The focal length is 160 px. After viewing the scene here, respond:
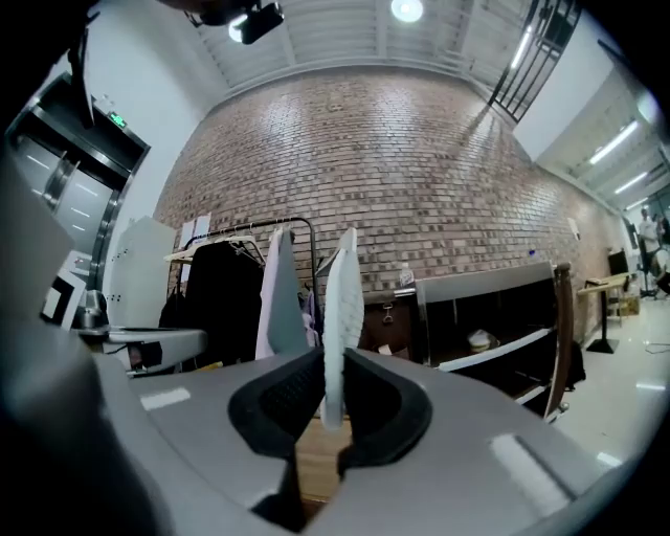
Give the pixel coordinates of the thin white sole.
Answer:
(342, 304)

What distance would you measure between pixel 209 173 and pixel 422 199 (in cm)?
222.5

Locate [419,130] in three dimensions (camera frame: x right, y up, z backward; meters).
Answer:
(0.856, 1.418, -1.222)

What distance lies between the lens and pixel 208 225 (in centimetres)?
120.7

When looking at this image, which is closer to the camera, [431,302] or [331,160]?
[431,302]

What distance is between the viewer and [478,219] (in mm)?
962

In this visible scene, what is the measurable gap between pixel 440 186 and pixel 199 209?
225.4 cm

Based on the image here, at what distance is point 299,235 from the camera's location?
107.1 centimetres

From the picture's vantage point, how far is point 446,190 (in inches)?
40.94

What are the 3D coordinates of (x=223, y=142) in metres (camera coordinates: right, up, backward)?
(-1.515, 1.664, -1.518)

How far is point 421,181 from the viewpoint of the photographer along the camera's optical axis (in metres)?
1.075

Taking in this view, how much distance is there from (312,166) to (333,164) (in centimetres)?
17.9

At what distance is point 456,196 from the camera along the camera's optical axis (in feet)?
3.347

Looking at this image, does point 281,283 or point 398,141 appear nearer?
point 281,283

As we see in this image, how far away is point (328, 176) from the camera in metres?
1.162

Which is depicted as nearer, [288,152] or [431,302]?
[431,302]

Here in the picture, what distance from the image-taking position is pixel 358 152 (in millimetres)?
1197

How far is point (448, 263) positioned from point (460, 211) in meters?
0.447
